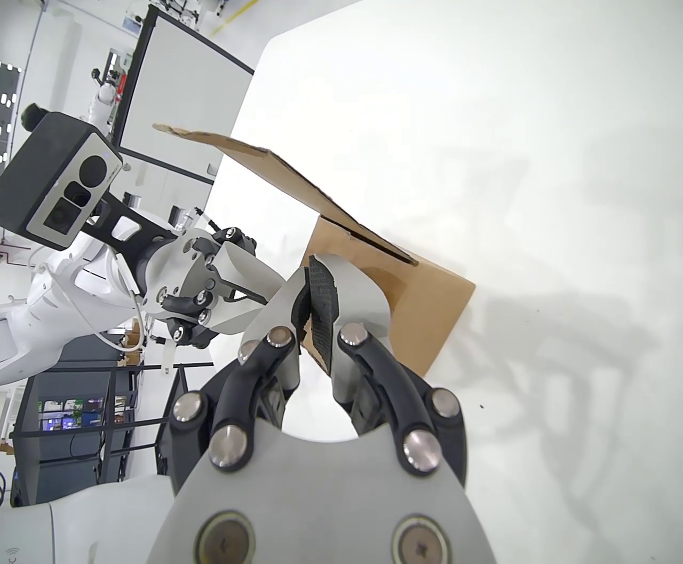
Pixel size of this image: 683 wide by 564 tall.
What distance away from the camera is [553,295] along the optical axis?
0.136 metres

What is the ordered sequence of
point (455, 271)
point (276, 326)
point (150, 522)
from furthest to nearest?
1. point (150, 522)
2. point (455, 271)
3. point (276, 326)

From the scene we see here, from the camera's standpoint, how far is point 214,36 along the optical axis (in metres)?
3.581

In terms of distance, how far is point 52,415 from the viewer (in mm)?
2847

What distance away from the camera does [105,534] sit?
0.882 ft

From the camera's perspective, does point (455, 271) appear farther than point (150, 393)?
No

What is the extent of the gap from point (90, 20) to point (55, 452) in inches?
242.60

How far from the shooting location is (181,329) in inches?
6.71

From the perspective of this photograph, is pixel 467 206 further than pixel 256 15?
No

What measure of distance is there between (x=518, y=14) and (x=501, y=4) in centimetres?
2.2

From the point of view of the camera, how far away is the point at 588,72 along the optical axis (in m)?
0.134

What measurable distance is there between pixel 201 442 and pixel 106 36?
673.0 cm

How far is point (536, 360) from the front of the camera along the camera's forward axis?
0.448 ft

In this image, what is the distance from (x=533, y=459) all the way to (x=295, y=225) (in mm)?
313

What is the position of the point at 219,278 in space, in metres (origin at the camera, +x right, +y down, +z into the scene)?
(-0.069, 0.004, 0.161)

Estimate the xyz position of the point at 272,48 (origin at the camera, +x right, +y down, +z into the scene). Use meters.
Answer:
(-0.114, -0.454, 0.500)

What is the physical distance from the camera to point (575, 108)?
0.138m

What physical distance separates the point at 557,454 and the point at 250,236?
0.429 metres

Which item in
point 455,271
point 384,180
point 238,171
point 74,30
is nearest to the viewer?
point 455,271

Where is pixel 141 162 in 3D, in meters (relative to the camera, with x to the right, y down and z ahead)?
(-0.543, -0.315, 0.722)

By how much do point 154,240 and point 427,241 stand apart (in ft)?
0.707

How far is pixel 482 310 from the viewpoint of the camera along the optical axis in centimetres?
16.2

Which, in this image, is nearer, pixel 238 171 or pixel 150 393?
pixel 238 171
